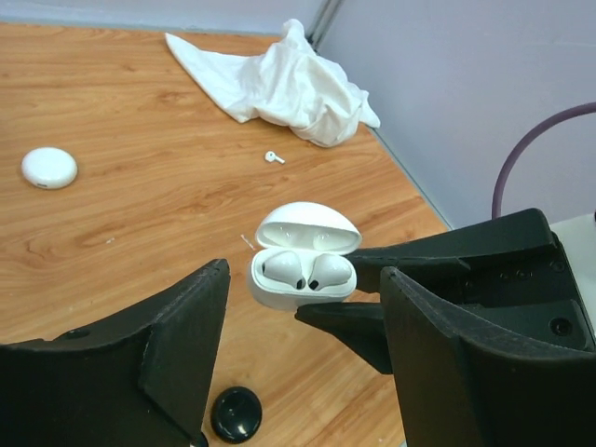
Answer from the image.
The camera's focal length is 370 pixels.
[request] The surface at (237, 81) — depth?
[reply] approx. 61.6 cm
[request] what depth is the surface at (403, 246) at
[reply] approx. 18.1 cm
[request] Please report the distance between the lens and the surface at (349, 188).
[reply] approx. 60.8 cm
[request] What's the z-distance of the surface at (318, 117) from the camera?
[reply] approx. 58.2 cm
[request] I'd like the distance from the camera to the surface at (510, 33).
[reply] approx. 58.9 cm
